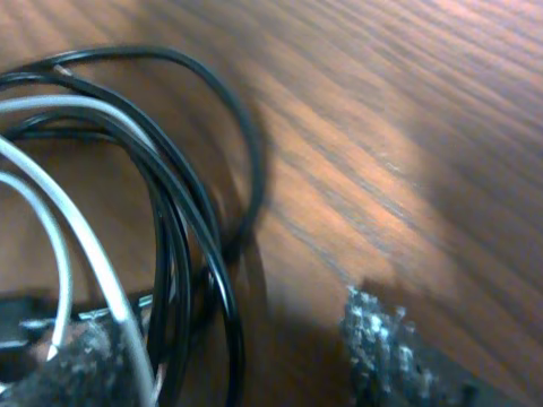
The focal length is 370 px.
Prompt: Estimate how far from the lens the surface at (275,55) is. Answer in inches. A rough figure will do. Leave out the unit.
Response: 5

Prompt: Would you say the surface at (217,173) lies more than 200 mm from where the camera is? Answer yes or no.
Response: no

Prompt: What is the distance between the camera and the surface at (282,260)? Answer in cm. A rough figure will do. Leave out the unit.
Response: 11

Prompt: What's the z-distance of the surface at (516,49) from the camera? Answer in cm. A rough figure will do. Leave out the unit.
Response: 12

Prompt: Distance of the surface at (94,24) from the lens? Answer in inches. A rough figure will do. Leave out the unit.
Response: 6

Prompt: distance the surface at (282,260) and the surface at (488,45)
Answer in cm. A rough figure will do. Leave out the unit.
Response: 10

